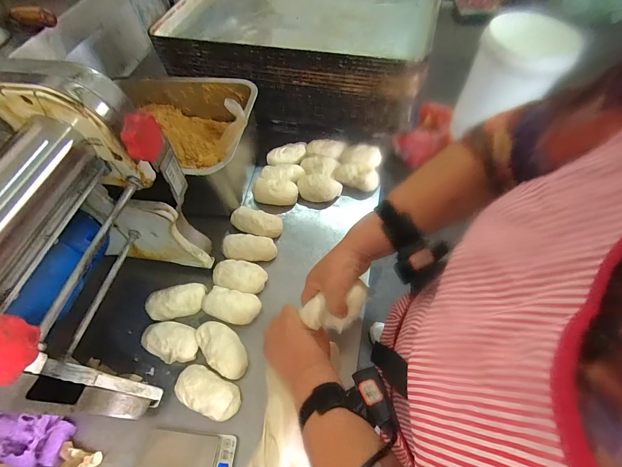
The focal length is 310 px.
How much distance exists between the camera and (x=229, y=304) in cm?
50.1

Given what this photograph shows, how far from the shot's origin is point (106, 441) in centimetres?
44.2

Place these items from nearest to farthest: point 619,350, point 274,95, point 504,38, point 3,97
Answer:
point 619,350
point 3,97
point 274,95
point 504,38

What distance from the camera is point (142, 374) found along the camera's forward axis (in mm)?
484

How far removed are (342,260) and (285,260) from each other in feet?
0.656

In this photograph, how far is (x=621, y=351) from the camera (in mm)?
150

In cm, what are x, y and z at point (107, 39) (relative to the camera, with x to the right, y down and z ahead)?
(-58.8, -55.8, 94.0)

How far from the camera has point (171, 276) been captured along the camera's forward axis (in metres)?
0.639

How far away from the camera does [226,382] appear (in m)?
0.450

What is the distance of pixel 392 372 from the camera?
1.478 ft

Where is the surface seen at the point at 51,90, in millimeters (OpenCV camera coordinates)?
(-221, -121, 276)

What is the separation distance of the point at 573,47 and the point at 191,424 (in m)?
2.060

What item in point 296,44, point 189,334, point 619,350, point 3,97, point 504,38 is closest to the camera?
point 619,350

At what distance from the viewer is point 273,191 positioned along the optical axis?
2.079ft

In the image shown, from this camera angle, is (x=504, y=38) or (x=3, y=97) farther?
(x=504, y=38)

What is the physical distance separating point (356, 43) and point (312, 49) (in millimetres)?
172

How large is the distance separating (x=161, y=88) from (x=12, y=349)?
61.1 centimetres

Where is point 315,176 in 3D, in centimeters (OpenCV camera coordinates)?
(1.0, -11.4, 64.0)

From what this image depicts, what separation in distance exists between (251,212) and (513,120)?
1.419 feet

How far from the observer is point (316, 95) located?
27.27 inches

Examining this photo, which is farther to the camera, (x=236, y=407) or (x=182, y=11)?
(x=182, y=11)

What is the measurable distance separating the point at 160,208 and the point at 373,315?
1.068 meters

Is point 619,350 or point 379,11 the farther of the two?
point 379,11
